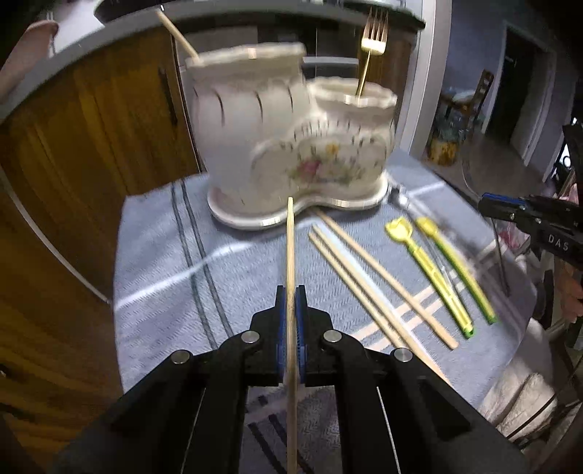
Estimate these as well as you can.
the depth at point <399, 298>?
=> 16.4 cm
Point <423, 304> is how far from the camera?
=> 15.9 cm
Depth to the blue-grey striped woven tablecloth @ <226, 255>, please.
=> 19.2 cm
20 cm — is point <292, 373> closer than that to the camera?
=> yes
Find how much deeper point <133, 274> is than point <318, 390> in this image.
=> 5.3 cm
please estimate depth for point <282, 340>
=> 8.1 cm
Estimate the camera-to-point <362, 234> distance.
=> 20.8 cm
